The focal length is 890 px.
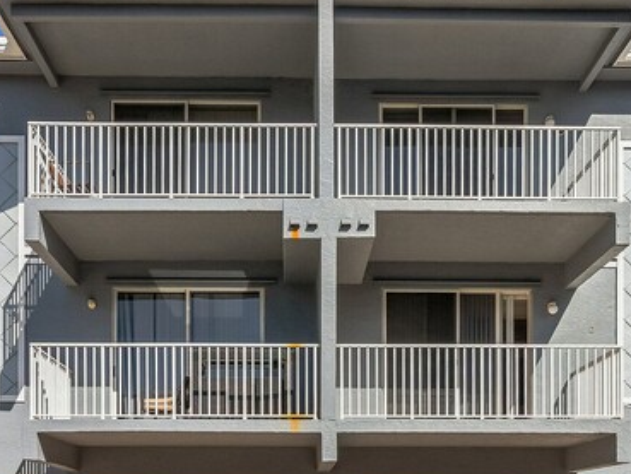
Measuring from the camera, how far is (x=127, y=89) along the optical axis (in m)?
14.0

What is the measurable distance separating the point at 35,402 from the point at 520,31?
837 cm

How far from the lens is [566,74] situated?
14033mm

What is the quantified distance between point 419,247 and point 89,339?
515 cm

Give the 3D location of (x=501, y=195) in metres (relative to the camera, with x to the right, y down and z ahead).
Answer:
(2.73, -0.59, 13.16)

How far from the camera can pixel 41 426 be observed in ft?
37.1

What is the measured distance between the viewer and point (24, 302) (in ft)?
43.9

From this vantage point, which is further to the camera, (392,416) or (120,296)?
(120,296)

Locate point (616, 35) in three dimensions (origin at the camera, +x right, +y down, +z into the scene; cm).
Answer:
(424, -283, 1281)

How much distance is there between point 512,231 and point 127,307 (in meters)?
5.86

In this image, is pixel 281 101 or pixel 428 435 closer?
pixel 428 435

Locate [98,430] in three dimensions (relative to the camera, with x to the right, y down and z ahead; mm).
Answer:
(-2793, 2484, 11241)

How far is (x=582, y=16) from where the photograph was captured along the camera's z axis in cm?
1245

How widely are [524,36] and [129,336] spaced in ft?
23.9

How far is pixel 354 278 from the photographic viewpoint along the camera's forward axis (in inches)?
511

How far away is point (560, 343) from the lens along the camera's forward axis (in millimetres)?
13635

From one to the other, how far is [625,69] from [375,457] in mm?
7104

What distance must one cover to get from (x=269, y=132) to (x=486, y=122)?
3.50m

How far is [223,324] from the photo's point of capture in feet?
44.6

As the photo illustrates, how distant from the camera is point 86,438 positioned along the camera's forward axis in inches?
467
